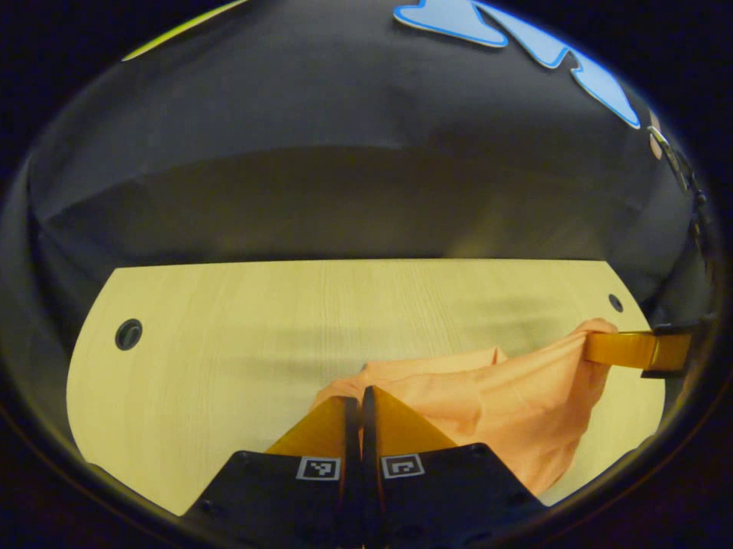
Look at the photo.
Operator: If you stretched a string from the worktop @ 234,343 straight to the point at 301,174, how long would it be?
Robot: around 9.8 inches
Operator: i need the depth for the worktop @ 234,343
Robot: around 10.5 inches
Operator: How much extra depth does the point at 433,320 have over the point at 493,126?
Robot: around 4.8 inches
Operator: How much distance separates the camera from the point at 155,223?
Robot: around 10.4 inches
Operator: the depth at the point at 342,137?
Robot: around 8.4 inches
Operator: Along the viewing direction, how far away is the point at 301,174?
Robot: around 9.9 inches
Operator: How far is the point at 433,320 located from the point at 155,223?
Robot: around 17.8 inches
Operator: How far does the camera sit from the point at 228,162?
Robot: around 8.5 inches
